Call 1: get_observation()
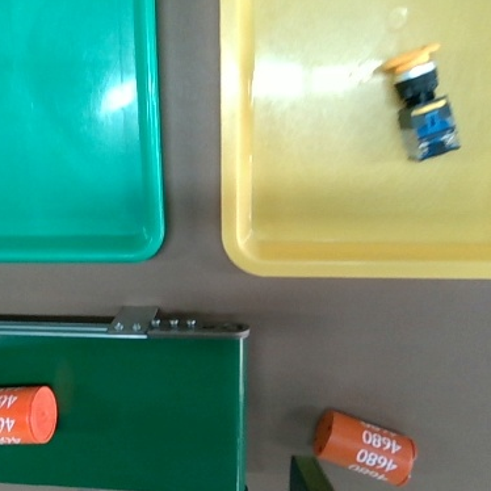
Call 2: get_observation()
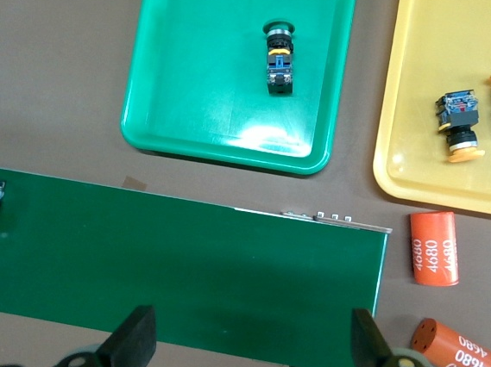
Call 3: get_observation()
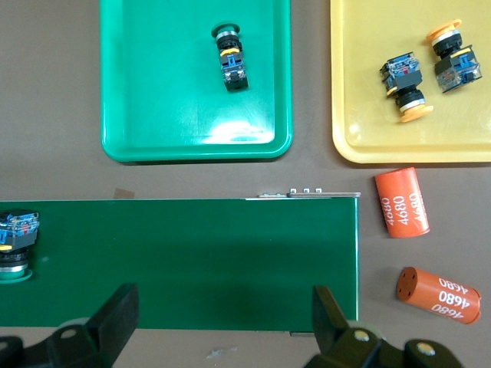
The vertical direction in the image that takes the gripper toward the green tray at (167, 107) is up.
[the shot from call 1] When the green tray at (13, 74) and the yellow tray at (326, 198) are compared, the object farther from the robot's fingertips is the green tray.
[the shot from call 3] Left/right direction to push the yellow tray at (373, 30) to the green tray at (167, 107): left.
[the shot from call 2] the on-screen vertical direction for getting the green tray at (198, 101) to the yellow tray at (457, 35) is up
